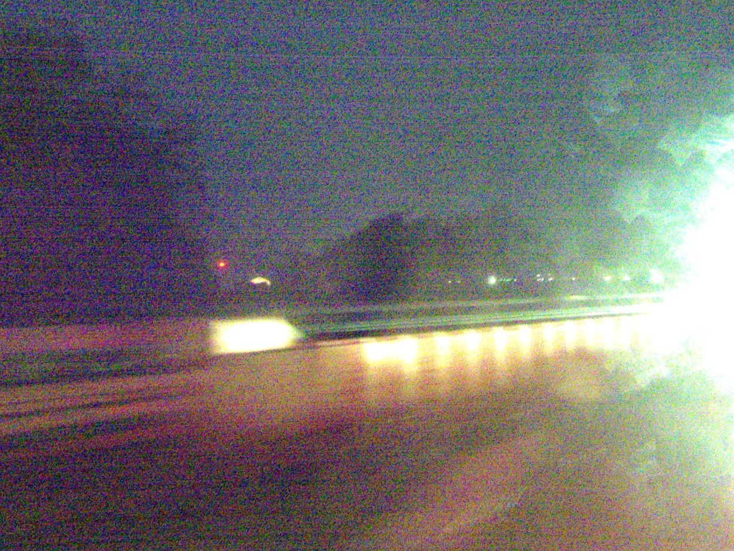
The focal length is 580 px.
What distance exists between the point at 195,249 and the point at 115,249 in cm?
744

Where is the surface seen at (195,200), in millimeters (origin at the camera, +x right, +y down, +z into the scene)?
(-15139, -6431, 53363)

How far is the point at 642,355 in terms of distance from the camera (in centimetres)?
894

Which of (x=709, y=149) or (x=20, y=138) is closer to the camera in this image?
(x=709, y=149)

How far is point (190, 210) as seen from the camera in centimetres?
5195

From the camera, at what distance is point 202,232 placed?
55.3 meters

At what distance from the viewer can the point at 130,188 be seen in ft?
140

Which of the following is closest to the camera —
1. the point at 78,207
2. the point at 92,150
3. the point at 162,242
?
the point at 92,150

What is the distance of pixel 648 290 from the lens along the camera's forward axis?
21849 millimetres

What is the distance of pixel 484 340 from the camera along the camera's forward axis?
22.8 ft

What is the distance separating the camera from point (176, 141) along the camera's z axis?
156ft

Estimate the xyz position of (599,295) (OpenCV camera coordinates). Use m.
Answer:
(8.59, 0.73, 20.61)

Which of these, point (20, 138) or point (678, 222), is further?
point (20, 138)

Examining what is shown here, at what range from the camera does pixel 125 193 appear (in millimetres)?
42616

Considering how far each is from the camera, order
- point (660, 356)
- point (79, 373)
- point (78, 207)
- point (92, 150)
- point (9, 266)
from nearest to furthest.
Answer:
point (79, 373) < point (660, 356) < point (9, 266) < point (92, 150) < point (78, 207)

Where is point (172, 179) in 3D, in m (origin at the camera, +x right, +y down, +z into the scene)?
(-14.48, -6.99, 45.16)

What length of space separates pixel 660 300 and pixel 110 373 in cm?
2098

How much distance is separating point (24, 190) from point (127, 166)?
7.17m

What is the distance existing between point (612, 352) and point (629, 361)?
1.48ft

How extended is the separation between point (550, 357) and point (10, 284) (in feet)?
82.9

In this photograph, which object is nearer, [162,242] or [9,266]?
[9,266]

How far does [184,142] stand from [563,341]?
44.6m

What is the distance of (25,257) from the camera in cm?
2336
